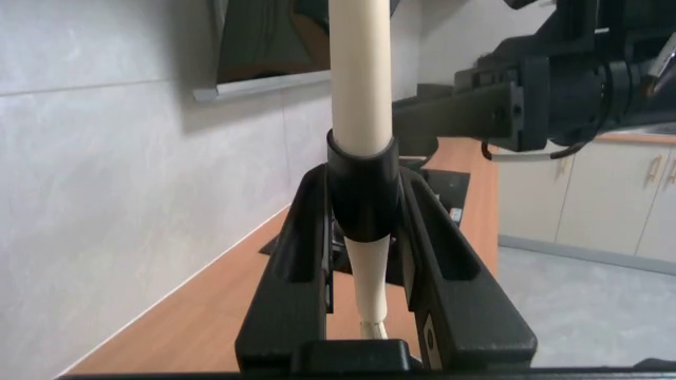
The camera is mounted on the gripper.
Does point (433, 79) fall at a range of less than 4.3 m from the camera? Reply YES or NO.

YES

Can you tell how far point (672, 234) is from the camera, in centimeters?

Around 158 cm

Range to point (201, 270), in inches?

Around 29 in

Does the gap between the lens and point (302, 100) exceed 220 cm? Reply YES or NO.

NO

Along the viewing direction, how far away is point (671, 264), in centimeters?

Around 163 cm

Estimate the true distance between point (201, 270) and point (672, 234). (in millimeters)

Around 2042 mm

